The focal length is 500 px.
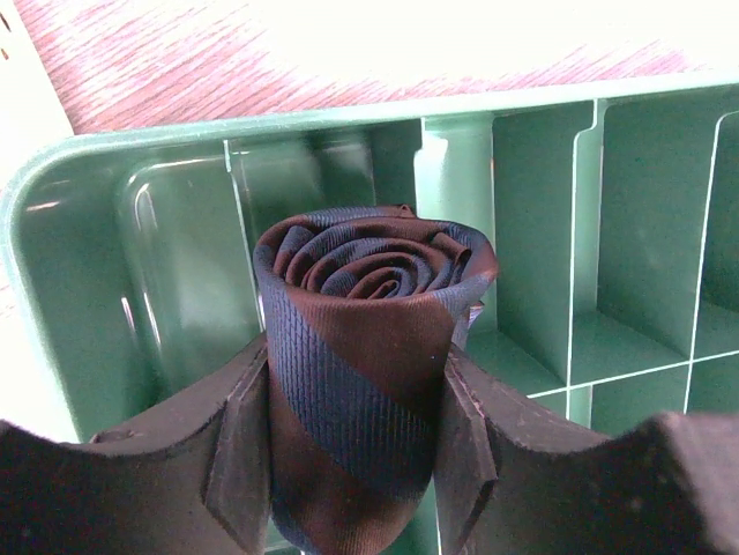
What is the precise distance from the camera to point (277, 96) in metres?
0.214

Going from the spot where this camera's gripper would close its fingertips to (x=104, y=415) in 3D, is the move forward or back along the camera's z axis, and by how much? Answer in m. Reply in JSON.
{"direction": "forward", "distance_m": 0.023}

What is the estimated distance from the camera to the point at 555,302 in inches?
8.41

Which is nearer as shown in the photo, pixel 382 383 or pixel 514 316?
pixel 382 383

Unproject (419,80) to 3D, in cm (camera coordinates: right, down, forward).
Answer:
(2.3, -8.9, 22.5)

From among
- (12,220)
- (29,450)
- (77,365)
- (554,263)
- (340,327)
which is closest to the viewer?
(29,450)

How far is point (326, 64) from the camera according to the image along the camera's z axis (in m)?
0.214

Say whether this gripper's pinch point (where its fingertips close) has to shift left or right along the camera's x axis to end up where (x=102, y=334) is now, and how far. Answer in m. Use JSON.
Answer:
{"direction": "left", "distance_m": 0.092}

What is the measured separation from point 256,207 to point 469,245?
0.124 m

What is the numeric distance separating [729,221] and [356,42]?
206 mm

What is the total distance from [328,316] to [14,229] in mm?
96

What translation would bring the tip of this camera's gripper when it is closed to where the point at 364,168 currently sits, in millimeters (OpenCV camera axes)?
(3, -69, 81)

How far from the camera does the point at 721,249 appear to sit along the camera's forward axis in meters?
0.262

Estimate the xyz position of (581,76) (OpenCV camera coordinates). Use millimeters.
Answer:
(102, -97, 241)

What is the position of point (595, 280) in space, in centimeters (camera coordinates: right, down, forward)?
(12.4, 0.2, 27.4)

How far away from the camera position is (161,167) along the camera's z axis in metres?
0.211

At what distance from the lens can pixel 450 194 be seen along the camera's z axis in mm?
243

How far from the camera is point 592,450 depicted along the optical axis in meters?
0.043

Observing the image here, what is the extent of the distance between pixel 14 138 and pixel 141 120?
0.085 metres

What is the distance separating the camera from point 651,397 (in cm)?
25.5

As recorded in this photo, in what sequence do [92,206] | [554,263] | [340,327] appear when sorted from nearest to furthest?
1. [340,327]
2. [92,206]
3. [554,263]

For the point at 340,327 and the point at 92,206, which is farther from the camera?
the point at 92,206

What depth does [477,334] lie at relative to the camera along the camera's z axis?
0.880ft

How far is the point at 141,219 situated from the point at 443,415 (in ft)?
0.546

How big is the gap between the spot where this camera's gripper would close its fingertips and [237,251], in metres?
0.102

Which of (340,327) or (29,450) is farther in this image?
(340,327)

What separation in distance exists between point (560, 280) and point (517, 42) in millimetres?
112
